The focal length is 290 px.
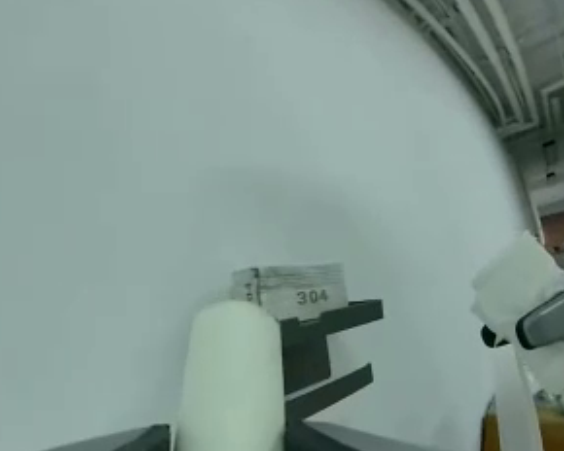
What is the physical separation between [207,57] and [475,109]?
2.296 m

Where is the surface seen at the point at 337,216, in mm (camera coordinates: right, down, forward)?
(83, -14, 447)

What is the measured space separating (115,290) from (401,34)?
4.985 feet

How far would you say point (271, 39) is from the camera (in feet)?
1.636

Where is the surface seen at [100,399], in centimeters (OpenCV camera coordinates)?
(-14.7, 14.1, 18.2)

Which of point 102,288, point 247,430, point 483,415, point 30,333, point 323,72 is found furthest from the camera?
point 483,415

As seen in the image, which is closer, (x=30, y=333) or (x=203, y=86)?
(x=30, y=333)

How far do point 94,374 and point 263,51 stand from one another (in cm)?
51.3

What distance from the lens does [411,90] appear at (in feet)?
3.084

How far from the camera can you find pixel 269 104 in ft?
1.404

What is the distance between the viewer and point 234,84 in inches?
15.54

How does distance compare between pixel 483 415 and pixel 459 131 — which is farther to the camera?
pixel 459 131

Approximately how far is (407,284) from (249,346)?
0.495 m

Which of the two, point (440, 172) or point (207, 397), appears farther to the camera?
point (440, 172)

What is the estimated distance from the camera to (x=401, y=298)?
0.511m

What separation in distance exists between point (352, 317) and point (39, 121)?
0.349 metres

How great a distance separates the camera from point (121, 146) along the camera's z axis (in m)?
0.263

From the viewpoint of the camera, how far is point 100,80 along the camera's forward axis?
26.8 cm

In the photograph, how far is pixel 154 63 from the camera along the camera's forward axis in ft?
1.054

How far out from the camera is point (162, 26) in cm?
34.9

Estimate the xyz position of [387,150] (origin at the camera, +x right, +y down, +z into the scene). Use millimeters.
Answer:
(229, -164, 642)

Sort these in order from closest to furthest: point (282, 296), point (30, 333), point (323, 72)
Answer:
point (30, 333) → point (282, 296) → point (323, 72)

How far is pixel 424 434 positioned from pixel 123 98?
73.5cm
